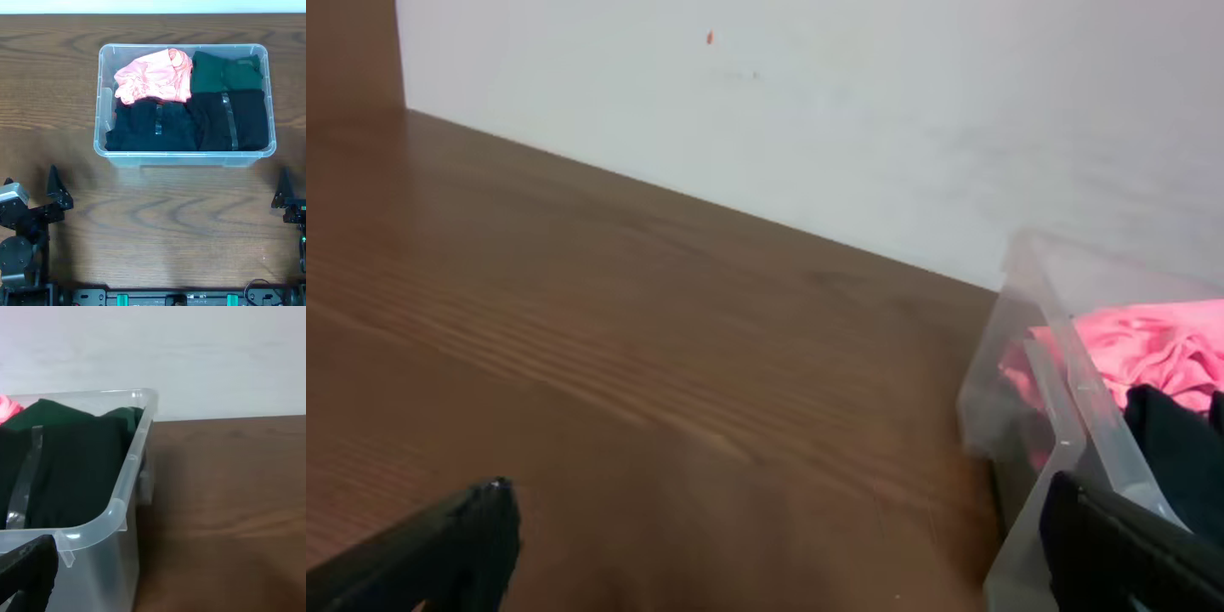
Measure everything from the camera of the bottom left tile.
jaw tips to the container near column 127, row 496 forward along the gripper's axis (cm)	9.4
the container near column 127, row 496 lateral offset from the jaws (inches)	left by 1.8
